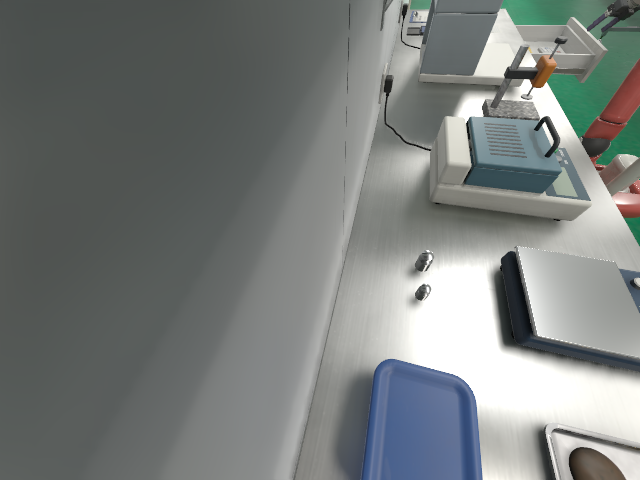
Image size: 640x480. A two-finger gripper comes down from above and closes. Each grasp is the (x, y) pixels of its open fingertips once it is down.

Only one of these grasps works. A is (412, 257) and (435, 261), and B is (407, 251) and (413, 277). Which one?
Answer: A

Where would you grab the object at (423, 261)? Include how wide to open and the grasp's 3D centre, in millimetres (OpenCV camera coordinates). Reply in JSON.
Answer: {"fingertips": [[413, 257], [434, 268]], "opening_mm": 47, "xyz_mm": [220, 49, 516]}

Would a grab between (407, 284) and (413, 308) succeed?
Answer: No

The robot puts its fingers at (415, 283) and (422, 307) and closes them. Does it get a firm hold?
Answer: Yes

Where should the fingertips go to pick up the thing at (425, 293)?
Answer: [[411, 295], [432, 294]]

